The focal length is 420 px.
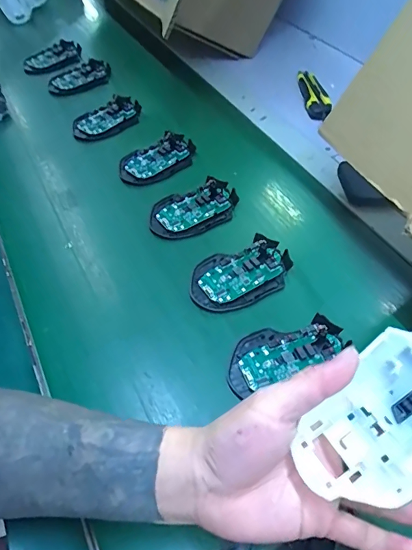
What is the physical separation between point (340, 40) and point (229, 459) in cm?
92.8

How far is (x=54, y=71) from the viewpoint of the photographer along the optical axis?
0.749 metres

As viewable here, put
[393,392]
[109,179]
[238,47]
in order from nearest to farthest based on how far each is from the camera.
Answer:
[393,392], [109,179], [238,47]

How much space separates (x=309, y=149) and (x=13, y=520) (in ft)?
1.820

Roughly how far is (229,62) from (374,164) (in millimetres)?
515

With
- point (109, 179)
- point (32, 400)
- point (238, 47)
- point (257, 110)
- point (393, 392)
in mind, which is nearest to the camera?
point (393, 392)

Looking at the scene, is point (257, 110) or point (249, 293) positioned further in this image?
point (257, 110)

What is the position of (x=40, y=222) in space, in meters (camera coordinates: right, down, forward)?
(-0.214, -0.069, 0.540)

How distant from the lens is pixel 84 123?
24.78 inches

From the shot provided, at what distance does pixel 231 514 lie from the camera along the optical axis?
23.8cm

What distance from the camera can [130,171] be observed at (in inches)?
21.92

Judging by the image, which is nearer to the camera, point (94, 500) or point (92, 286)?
point (94, 500)

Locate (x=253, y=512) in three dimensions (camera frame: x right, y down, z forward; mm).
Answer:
(27, 136, 239)

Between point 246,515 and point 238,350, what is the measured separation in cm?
17.1

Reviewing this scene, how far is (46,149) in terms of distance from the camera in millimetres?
620

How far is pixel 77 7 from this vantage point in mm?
1124

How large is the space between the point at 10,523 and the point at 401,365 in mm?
283

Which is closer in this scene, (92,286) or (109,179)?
(92,286)

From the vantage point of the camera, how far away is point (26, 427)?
274mm

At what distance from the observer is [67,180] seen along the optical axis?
54.7 cm

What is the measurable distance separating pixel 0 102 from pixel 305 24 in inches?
23.67

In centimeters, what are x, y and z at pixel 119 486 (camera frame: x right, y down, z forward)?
(-5.3, 12.9, 25.5)

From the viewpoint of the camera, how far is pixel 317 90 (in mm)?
703
